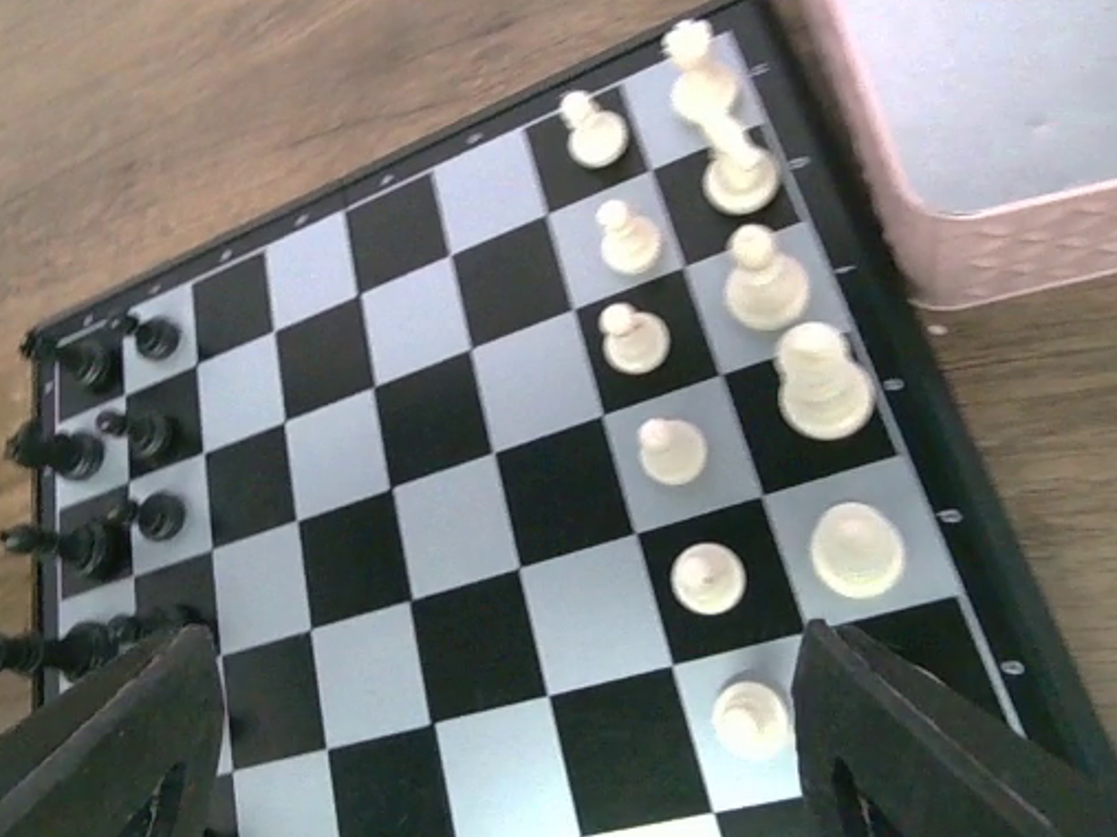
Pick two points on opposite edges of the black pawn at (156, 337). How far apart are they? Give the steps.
Actual span: about 1.9 cm
Edge pixels: (129, 313), (173, 353)
Span in the image = sqrt((173 - 129)^2 + (353 - 313)^2) = 59 px
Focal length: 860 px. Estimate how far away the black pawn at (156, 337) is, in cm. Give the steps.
Depth = focal length * actual span / span in the image = 860 * 1.9 / 59 = 27.7 cm
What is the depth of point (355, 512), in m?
0.24
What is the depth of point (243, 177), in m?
0.33
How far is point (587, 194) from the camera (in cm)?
24.4
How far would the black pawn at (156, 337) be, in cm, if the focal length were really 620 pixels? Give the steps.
Depth = focal length * actual span / span in the image = 620 * 1.9 / 59 = 20.0 cm
